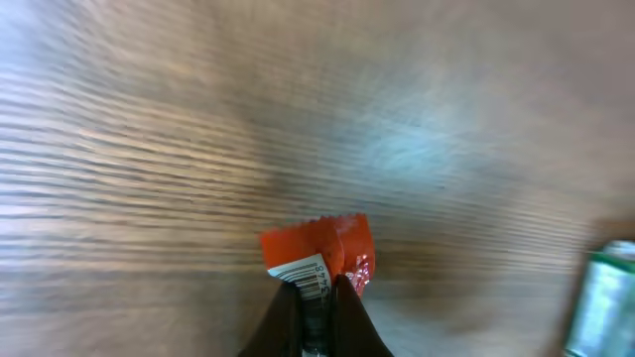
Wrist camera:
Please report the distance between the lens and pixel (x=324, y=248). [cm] It's roughly 9.0 cm from the lens.
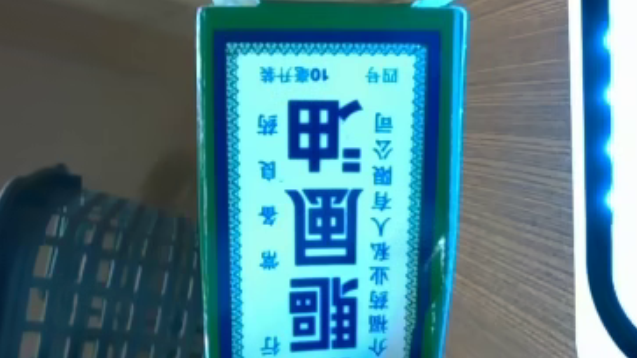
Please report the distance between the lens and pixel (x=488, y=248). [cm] It's roughly 26.5 cm from the lens.
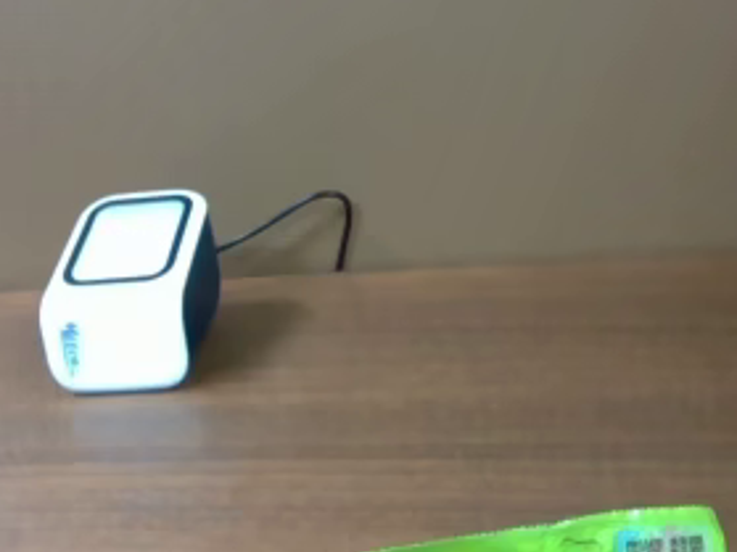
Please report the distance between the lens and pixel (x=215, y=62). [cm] It's roughly 60.3 cm from the lens.
